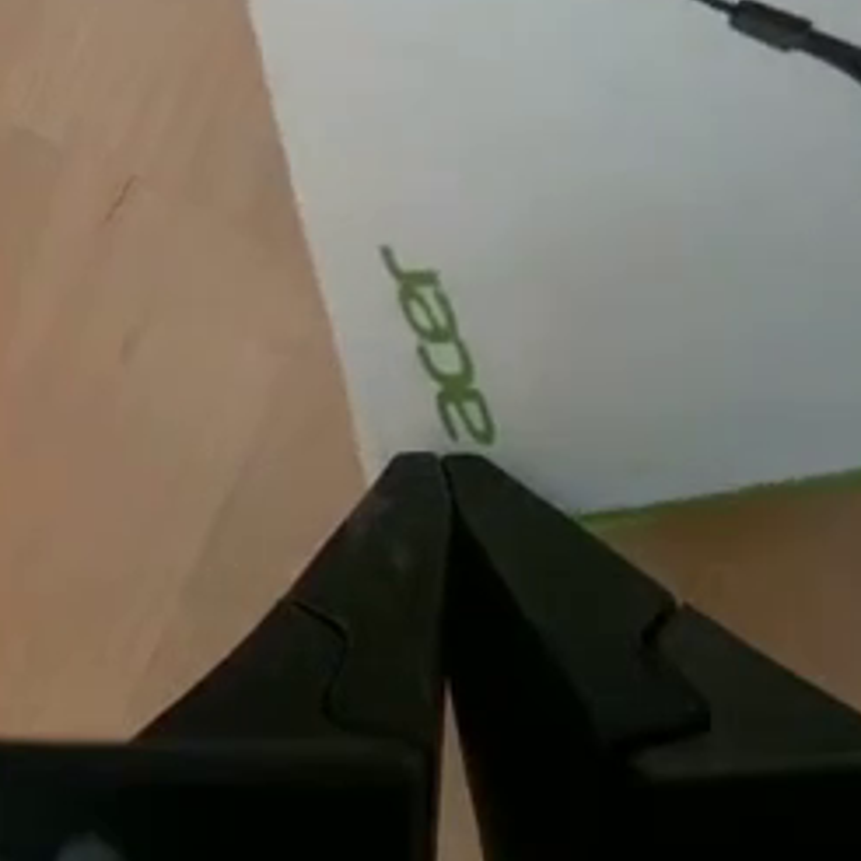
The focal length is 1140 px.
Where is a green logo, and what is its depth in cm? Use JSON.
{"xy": [442, 351], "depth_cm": 10.5}
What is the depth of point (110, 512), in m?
0.121
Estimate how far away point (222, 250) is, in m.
0.122
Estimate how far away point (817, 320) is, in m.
0.094
